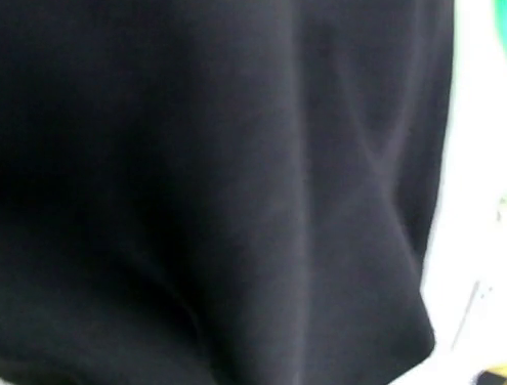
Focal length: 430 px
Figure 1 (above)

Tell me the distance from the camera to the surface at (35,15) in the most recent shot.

roughly 0.090 metres

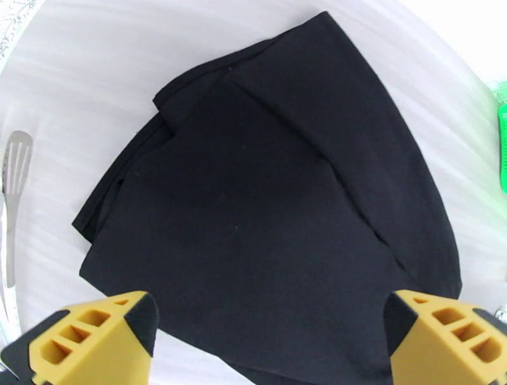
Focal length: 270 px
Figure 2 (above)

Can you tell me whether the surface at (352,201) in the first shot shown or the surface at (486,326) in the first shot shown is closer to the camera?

the surface at (352,201) in the first shot shown

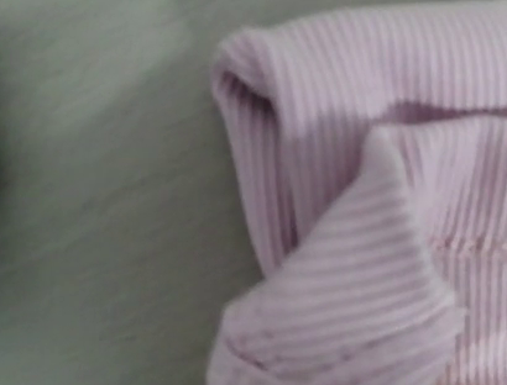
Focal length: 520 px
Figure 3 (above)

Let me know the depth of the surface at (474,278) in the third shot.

roughly 0.081 metres

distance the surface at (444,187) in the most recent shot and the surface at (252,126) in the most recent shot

roughly 0.031 metres

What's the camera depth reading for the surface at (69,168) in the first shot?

roughly 0.104 metres

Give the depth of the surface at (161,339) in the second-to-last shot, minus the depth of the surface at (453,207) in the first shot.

-0.165 metres

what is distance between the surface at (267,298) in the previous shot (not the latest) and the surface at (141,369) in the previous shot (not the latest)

roughly 0.157 metres

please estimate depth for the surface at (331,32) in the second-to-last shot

roughly 0.245 metres

